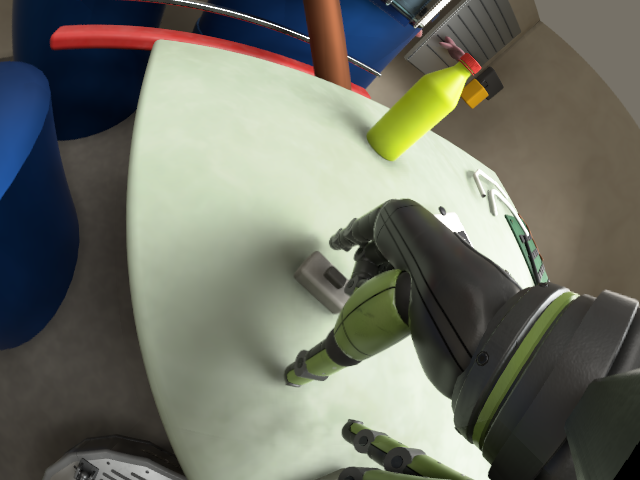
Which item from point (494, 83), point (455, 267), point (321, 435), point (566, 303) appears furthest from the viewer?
point (494, 83)

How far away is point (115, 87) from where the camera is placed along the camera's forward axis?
0.733 m

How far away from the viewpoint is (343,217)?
27.9cm

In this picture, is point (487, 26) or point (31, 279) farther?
point (487, 26)

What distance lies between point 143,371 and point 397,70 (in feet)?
9.852

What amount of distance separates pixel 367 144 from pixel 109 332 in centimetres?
89.5

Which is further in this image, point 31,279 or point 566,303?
point 31,279

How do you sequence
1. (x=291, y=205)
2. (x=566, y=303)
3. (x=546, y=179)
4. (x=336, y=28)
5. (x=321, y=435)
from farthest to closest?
(x=546, y=179), (x=336, y=28), (x=291, y=205), (x=321, y=435), (x=566, y=303)

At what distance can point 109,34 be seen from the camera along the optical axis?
0.327 metres

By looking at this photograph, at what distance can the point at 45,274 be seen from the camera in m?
0.412

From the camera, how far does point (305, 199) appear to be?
0.260 metres

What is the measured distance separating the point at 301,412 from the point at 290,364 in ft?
0.138

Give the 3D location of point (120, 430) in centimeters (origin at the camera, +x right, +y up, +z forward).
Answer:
(-60.5, -57.7, 47.5)

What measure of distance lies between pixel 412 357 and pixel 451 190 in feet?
1.453

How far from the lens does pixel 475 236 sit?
0.511 metres

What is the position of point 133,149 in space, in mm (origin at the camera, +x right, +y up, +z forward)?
(-161, 78, 177)

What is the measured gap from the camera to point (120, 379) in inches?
22.06

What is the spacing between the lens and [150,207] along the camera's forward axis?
0.542 feet

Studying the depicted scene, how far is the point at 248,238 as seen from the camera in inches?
7.99

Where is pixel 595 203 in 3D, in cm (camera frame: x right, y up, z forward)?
(284.6, 37.7, 160.2)

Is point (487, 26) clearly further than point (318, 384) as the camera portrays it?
Yes

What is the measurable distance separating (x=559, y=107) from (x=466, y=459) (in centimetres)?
337.4

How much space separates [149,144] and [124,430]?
85.1 centimetres
